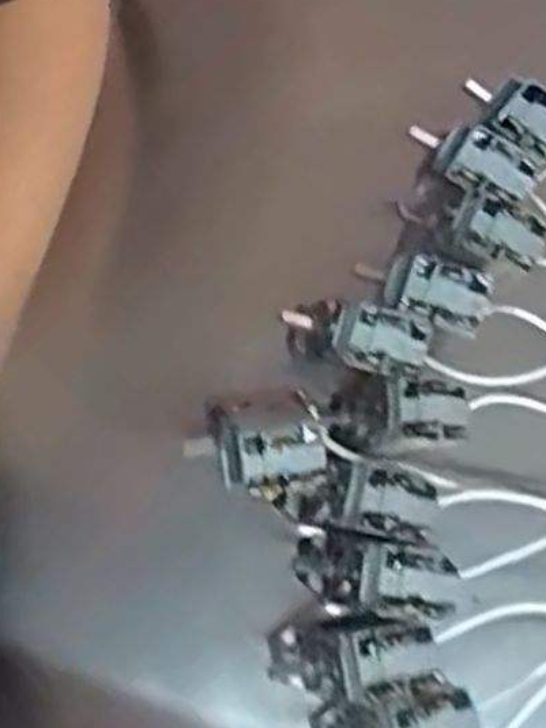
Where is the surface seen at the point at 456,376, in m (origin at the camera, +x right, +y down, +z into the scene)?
(0.068, 0.004, 0.376)

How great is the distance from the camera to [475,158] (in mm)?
382

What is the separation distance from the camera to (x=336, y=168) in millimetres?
455

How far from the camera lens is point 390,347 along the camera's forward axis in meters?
0.362

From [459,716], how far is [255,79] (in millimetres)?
299

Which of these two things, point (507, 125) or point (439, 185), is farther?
point (439, 185)

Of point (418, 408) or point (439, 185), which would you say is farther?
point (439, 185)

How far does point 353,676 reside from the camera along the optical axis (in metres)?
0.327

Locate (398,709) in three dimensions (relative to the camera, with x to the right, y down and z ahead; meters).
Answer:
(0.039, 0.109, 0.322)

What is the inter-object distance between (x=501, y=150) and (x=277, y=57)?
0.451 ft

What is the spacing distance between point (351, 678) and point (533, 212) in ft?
0.598

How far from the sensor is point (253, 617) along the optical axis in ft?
1.284

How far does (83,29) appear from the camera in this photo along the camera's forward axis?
0.396 meters

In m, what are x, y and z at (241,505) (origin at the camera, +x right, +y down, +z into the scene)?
(-0.013, 0.058, 0.408)

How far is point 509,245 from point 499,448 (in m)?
0.083

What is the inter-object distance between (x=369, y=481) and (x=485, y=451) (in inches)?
3.01

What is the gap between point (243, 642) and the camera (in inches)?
15.33

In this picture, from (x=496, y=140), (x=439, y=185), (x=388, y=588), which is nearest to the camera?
(x=388, y=588)

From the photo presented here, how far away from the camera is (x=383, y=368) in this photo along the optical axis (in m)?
0.361

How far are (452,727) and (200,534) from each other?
0.128 meters

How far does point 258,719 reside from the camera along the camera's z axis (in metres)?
0.379

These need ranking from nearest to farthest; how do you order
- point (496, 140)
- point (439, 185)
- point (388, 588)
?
point (388, 588), point (496, 140), point (439, 185)

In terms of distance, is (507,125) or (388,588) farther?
(507,125)
